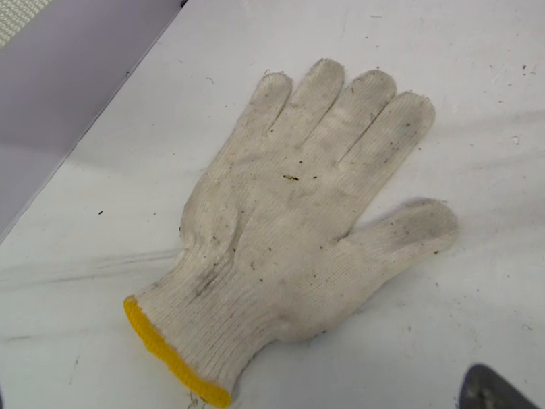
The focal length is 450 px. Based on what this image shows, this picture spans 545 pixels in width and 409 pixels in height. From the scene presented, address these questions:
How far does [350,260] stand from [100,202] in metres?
0.17

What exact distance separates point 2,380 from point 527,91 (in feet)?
1.14

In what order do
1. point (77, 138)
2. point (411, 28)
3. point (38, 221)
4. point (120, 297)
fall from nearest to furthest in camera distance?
point (120, 297)
point (38, 221)
point (411, 28)
point (77, 138)

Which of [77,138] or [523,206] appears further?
[77,138]

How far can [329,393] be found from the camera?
0.22m

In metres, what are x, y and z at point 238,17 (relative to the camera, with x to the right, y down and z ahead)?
(-0.033, -0.163, 0.401)

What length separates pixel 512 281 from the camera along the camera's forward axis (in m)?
0.23

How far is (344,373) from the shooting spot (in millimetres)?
224

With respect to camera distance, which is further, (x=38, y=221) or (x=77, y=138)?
(x=77, y=138)

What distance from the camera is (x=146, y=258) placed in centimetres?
27.6

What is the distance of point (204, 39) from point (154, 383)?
0.27 meters

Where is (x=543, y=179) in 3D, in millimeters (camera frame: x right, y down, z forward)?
(144, -14, 259)

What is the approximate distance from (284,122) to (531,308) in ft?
0.55

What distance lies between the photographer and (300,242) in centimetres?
25.5

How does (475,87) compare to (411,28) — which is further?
(411,28)

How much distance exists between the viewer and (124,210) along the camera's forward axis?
30.1 cm

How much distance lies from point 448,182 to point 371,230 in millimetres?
56

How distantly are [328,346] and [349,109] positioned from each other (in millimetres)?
145

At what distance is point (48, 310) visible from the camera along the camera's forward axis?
27.0 cm

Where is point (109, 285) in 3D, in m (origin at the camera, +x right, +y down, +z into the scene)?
(-0.098, 0.043, 0.271)

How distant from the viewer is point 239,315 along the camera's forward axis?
23.8cm

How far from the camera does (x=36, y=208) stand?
0.32 m

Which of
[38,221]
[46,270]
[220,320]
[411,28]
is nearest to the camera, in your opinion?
[220,320]
